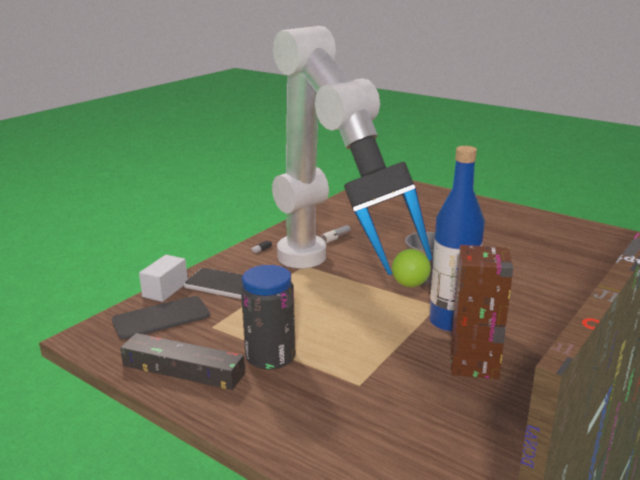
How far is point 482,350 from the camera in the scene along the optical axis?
3.175 feet

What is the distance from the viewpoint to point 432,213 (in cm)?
156.1

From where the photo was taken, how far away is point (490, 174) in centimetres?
401.0

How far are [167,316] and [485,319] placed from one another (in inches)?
20.91

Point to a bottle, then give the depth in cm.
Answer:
(452, 233), 103.2 cm

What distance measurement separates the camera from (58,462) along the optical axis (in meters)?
1.863

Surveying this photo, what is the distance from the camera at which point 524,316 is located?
114.4 cm

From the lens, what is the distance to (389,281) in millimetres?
1262

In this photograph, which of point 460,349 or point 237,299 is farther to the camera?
point 237,299

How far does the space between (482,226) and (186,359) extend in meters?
0.493

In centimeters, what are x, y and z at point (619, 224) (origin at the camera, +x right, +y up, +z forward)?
(149.0, 7.7, 331.9)

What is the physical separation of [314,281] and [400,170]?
0.292 metres

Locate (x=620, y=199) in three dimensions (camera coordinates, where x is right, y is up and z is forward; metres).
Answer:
(1.632, 0.220, 3.623)

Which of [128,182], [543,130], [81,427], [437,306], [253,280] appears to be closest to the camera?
[253,280]

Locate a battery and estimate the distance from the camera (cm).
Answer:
(336, 234), 142.0 cm

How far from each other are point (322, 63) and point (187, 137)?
3.811 meters

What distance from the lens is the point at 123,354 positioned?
3.318 feet

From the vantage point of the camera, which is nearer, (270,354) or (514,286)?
(270,354)

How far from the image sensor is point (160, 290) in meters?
1.190
